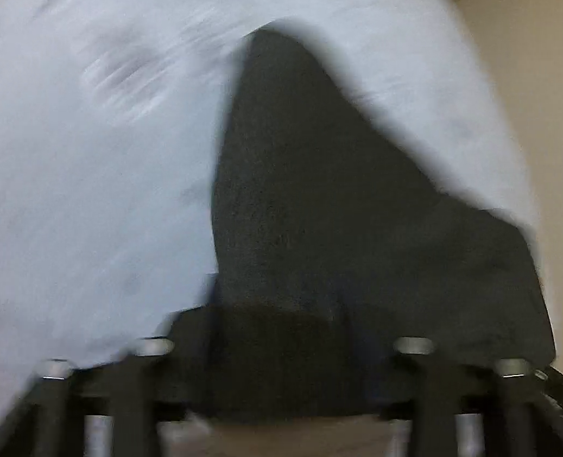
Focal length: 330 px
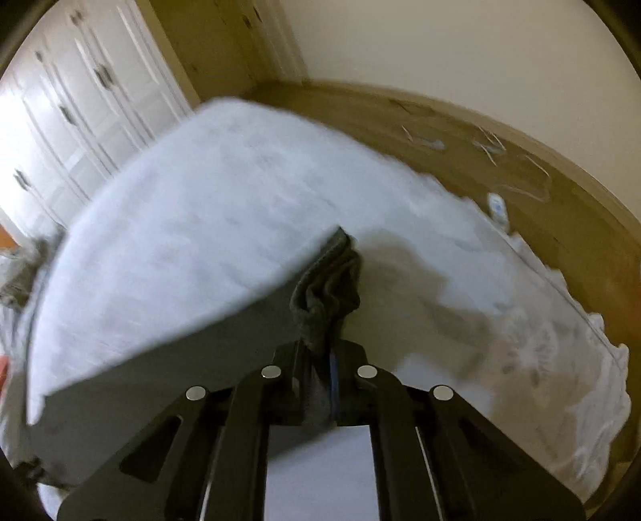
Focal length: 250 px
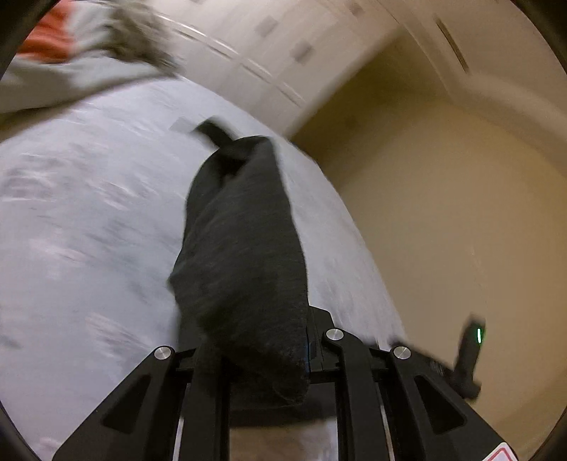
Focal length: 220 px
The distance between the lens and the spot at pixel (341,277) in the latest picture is fifty-eight centimetres.
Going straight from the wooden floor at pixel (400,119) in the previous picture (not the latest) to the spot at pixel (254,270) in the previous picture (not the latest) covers one hundred thirty-eight centimetres.
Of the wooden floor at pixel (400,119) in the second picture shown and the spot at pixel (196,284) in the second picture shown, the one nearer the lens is the spot at pixel (196,284) in the second picture shown.
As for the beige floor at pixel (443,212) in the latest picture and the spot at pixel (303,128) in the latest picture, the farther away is the spot at pixel (303,128) in the latest picture.
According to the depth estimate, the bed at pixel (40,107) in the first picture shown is twelve centimetres from the camera.
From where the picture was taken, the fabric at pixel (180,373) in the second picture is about eighteen centimetres away.
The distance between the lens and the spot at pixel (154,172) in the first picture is fourteen centimetres.
